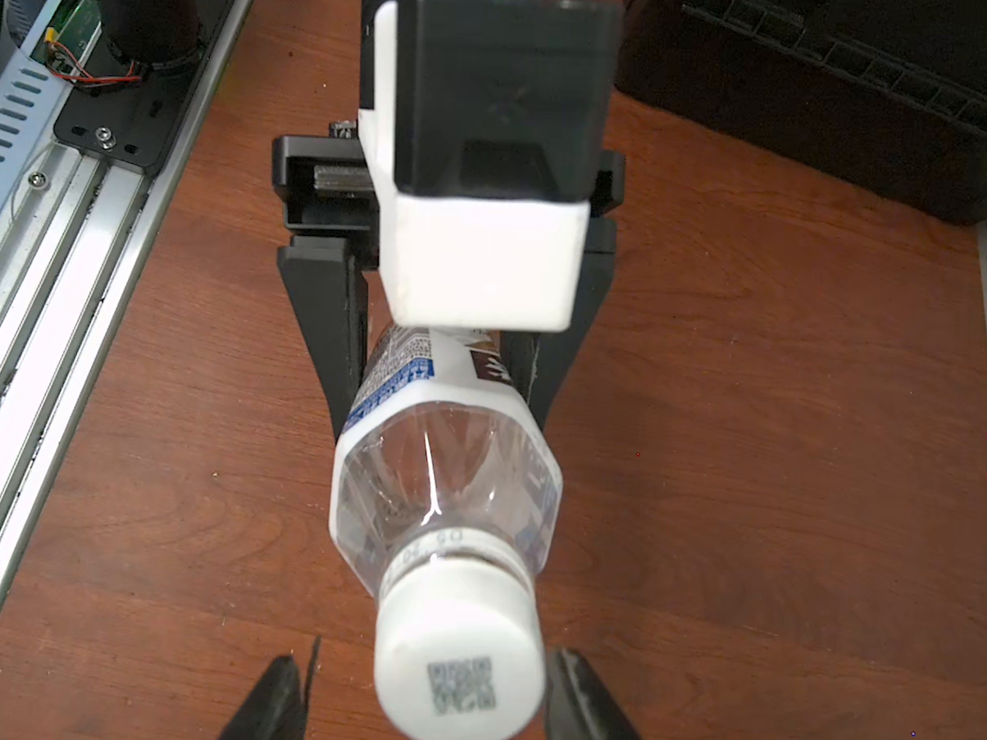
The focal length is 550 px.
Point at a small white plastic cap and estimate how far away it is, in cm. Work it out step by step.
Position in the image: (459, 643)
Endpoints: (375, 653), (543, 653)
Size in the image = 543 - 375 = 168 px
Physical size ≈ 2.6 cm
Depth = focal length × physical size / size in the image = 550 × 2.6 / 168 = 8.5 cm
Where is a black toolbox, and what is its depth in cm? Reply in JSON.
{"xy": [934, 43], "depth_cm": 38.7}
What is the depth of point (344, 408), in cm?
15.6
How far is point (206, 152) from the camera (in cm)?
39.4
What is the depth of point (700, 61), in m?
0.438
